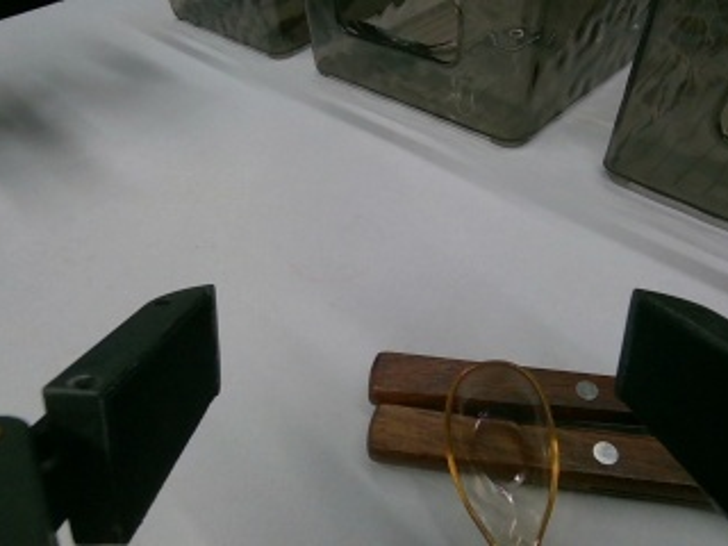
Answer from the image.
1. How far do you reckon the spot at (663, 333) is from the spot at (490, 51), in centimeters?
roughly 16.4 centimeters
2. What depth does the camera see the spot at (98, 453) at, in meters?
roughly 0.061 meters
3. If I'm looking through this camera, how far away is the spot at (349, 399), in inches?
roughly 6.1 inches
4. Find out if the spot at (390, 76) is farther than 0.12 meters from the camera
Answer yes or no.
yes
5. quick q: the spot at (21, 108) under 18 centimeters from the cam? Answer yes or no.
no
